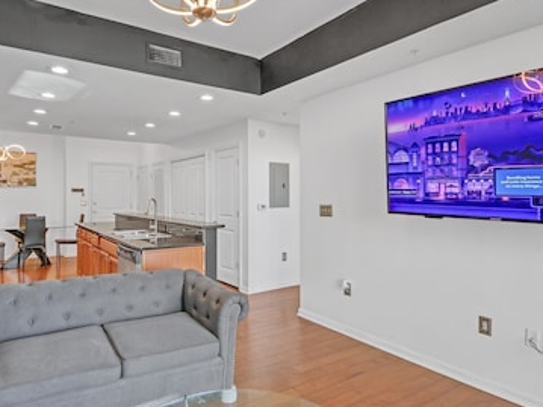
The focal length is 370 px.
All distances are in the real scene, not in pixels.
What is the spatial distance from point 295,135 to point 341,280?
2.48 metres

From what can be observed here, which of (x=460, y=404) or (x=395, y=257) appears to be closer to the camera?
(x=460, y=404)

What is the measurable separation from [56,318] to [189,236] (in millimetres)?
2263

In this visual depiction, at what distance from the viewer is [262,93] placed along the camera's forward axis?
3.89 m

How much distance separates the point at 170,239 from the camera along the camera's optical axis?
4.25 m

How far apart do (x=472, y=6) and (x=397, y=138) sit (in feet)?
3.25

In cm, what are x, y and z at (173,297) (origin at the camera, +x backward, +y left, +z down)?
(-280, 76, 70)

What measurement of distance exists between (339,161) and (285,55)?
3.78ft

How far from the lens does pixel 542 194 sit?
227 cm

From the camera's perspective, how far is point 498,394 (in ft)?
8.87

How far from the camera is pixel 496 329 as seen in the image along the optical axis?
2725mm

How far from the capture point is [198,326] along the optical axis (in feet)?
8.30

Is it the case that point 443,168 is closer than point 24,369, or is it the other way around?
point 24,369

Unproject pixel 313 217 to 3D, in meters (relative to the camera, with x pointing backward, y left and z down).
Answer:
(-4.09, -0.43, 0.14)

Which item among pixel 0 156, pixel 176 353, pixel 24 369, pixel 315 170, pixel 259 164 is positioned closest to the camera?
pixel 24 369

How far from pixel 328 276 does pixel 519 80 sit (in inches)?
93.0

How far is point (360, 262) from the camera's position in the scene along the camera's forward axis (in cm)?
362

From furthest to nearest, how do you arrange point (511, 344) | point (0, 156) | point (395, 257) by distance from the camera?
point (0, 156), point (395, 257), point (511, 344)

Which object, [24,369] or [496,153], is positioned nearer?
[24,369]

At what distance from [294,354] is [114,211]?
6.35 metres

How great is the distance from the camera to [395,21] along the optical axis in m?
2.62

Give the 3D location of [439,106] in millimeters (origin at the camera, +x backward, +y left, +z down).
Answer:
(-2688, -1154, -681)

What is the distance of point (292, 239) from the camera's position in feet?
18.0
